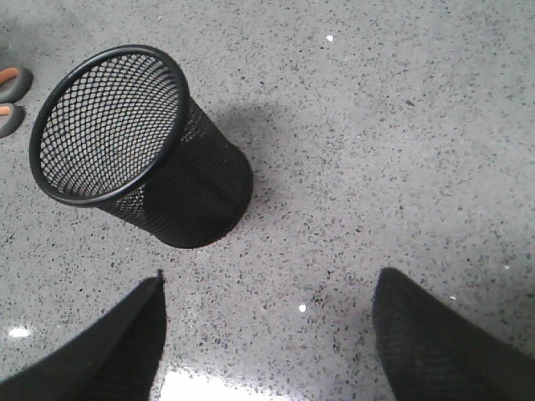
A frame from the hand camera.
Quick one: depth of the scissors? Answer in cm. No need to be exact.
roughly 39 centimeters
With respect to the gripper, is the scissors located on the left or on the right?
left
